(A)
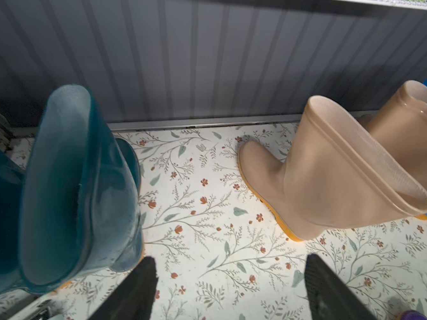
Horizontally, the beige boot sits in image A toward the right.
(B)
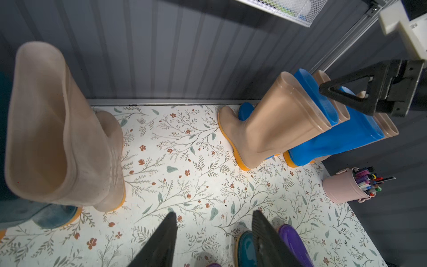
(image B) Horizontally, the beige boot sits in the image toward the right.
